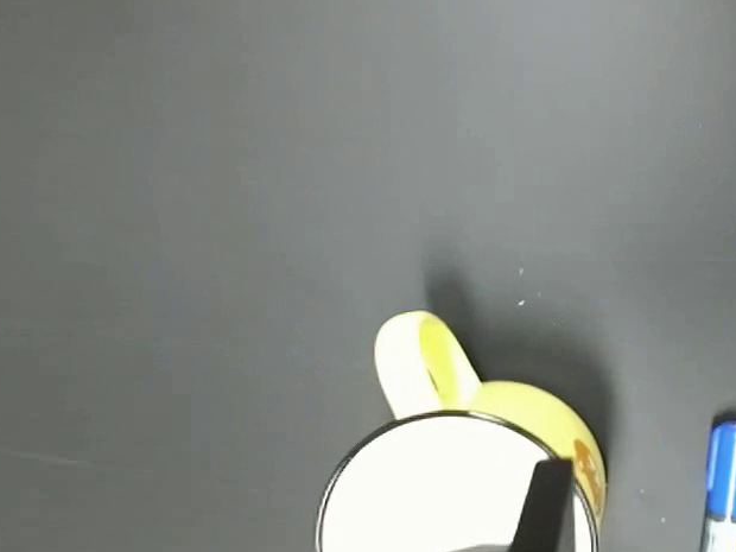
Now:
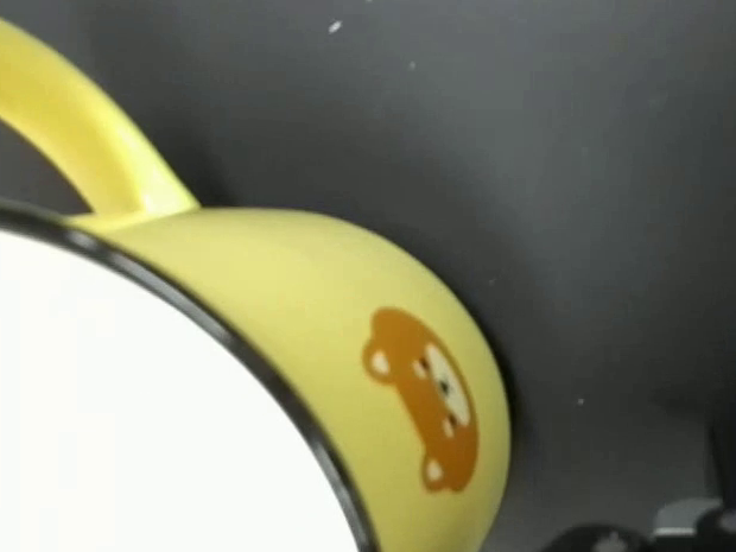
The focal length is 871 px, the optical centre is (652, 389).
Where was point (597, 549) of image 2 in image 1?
on the gripper
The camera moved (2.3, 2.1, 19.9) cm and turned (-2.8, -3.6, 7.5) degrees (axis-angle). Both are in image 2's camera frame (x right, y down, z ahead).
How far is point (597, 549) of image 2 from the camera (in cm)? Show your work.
Same point in image 1: it moves with the camera, so can't triangulate
Depth by eye ~ 11.9 cm
